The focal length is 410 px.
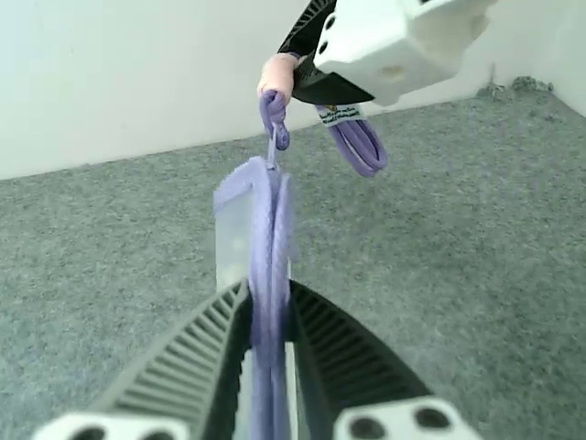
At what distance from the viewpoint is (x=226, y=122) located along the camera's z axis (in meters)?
0.508

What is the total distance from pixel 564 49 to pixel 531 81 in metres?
0.062

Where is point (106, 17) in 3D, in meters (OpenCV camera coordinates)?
(-0.170, -0.186, 0.381)

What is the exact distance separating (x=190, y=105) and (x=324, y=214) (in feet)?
0.653

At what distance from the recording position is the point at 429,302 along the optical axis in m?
0.365

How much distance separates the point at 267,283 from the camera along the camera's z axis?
12.5 centimetres

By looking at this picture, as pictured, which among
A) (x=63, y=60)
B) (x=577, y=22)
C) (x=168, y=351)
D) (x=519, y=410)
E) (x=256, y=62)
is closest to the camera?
(x=168, y=351)

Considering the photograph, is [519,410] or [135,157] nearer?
[519,410]

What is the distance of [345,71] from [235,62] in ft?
1.067

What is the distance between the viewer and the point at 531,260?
411 millimetres

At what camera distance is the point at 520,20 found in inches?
23.86

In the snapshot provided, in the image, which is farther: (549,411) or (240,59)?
(240,59)

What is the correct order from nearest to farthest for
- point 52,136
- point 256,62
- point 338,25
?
point 338,25
point 52,136
point 256,62

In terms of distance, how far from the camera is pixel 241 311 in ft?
0.366

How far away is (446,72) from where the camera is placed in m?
0.153

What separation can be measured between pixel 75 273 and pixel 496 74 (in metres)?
0.654

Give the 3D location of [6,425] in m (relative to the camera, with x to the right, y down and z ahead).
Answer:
(-0.186, 0.134, 0.268)

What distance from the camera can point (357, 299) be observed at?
36.2 cm

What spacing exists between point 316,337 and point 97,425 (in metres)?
0.052

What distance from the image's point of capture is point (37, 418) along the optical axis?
273mm

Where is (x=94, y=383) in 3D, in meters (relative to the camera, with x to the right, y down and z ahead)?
(-0.139, 0.115, 0.293)

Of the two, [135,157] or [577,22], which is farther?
[577,22]

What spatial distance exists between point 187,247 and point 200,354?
0.306 m
